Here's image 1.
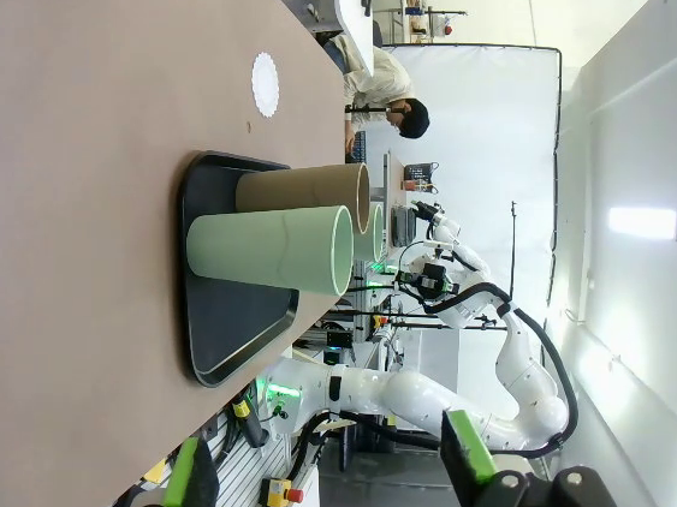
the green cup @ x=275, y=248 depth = 0.38 metres
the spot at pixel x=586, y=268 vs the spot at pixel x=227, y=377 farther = The spot at pixel x=586, y=268
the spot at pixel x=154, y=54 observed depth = 0.34 metres
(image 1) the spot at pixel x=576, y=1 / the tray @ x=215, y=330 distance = 4.70 metres
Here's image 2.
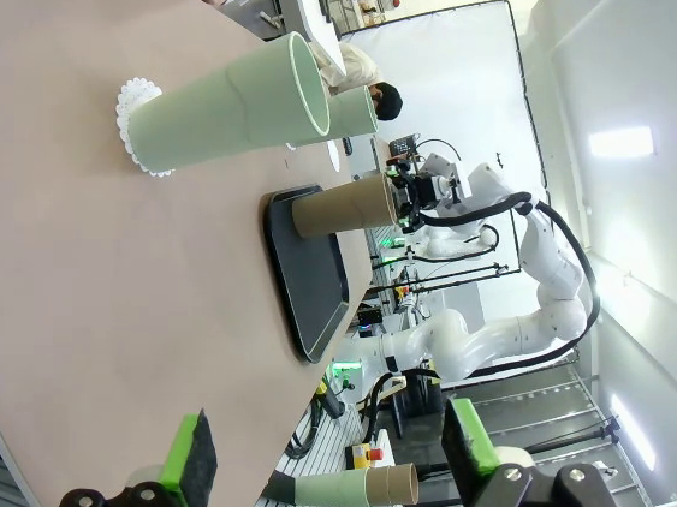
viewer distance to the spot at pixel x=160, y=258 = 0.35 metres
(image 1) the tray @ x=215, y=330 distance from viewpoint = 0.49 metres
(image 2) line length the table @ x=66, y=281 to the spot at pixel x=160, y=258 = 0.11 metres
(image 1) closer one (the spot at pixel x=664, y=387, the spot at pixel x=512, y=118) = The spot at pixel x=664, y=387
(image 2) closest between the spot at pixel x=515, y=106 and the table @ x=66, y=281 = The table @ x=66, y=281
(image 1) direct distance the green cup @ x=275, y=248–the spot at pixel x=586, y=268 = 3.73 metres
